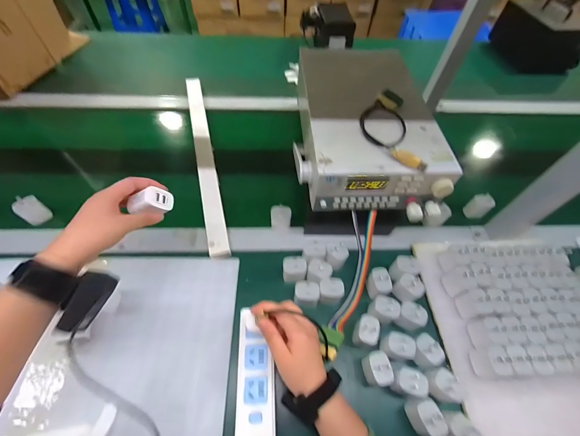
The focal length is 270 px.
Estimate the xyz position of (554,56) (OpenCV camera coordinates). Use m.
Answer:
(0.877, -0.535, 0.912)

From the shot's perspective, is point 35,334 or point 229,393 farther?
point 229,393

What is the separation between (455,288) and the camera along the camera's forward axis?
482 millimetres

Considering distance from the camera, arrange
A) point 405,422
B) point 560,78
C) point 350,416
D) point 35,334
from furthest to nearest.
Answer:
1. point 560,78
2. point 405,422
3. point 350,416
4. point 35,334

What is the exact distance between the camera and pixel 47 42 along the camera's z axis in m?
0.818

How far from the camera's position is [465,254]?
1.579ft

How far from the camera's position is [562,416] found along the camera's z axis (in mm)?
397

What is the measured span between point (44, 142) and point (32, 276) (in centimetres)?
77.5

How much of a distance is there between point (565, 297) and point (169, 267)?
2.183 ft

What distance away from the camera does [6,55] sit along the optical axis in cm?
72.0

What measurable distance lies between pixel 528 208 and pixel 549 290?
142mm

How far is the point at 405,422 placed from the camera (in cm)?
40.8

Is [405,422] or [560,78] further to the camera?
[560,78]

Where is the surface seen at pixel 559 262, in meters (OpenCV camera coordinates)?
(0.475, 0.078, 0.485)

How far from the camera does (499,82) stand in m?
1.082

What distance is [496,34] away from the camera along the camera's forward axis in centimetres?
104.1

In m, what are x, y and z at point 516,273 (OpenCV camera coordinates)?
(0.383, 0.094, 0.465)

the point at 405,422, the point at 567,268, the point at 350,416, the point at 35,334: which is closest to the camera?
the point at 35,334

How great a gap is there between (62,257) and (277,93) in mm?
929

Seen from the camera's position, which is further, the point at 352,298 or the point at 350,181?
the point at 352,298

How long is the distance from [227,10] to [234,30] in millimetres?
125

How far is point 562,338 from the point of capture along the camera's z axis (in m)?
0.412

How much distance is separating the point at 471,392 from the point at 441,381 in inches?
3.23
